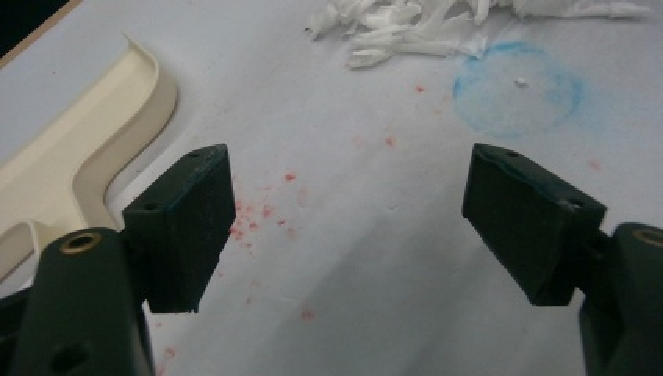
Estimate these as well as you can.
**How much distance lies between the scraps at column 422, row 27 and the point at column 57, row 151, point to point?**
~23.5cm

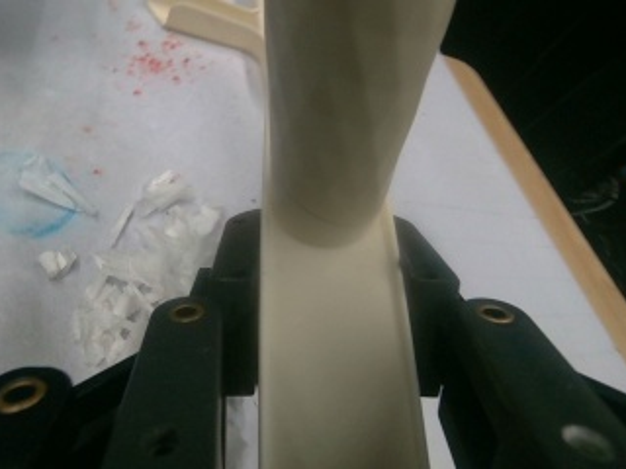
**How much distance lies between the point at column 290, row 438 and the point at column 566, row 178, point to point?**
~182.8cm

